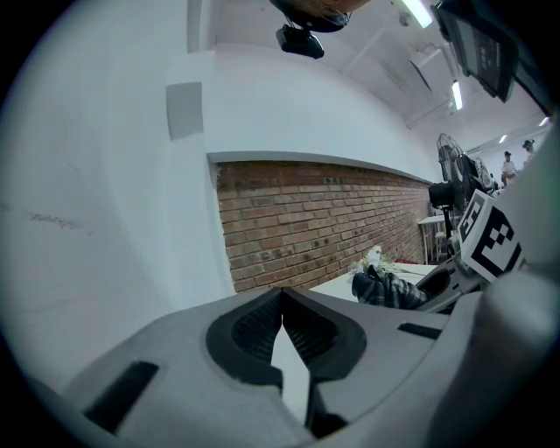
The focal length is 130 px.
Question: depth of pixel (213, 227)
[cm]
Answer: I'd say 51.7 cm.

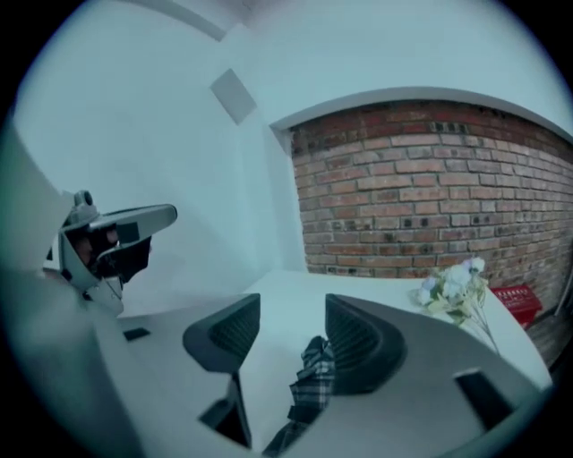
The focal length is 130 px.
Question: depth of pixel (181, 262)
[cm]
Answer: I'd say 36.4 cm.

